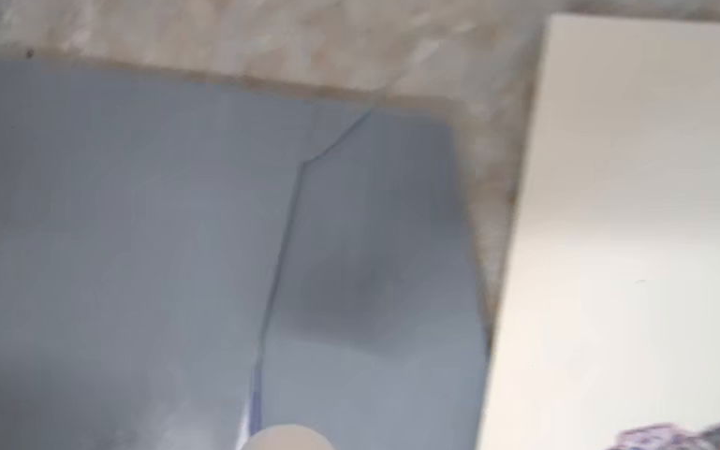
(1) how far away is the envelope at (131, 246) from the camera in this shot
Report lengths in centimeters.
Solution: ~17.6 centimetres
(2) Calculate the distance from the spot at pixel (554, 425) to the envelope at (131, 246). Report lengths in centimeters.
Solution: ~12.5 centimetres
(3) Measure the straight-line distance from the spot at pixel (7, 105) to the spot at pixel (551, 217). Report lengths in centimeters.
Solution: ~15.0 centimetres
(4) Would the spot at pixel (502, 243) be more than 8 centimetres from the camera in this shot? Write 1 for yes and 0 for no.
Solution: 1
